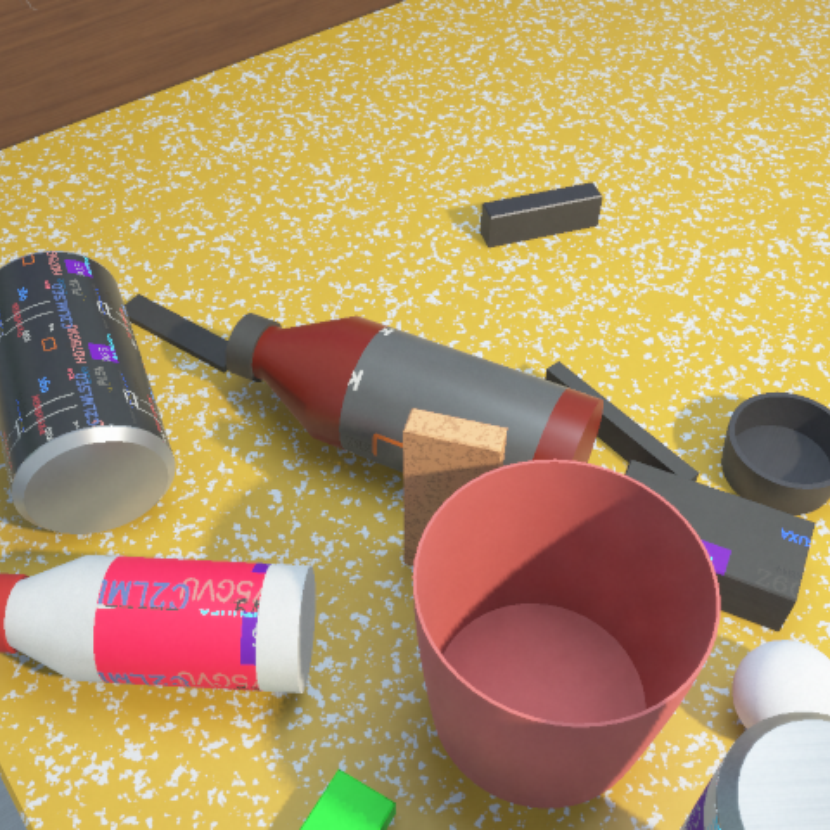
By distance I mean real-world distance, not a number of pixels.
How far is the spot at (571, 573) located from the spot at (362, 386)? 0.116 m
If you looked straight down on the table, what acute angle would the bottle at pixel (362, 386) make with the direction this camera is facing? 65 degrees
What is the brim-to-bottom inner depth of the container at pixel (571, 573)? 0.087 m
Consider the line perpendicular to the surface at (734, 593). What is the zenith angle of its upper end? 90 degrees
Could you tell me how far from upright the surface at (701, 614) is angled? 3 degrees
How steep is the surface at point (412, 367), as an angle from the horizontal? 7 degrees
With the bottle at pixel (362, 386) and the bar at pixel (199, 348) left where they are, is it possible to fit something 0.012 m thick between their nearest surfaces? Yes
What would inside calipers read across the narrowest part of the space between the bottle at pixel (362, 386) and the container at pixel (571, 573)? 0.020 m
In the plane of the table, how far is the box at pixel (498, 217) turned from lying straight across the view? 17 degrees
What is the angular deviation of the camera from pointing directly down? 40 degrees
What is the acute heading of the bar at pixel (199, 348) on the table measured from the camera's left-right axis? 34 degrees
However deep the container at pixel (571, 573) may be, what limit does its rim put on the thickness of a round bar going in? 0.097 m
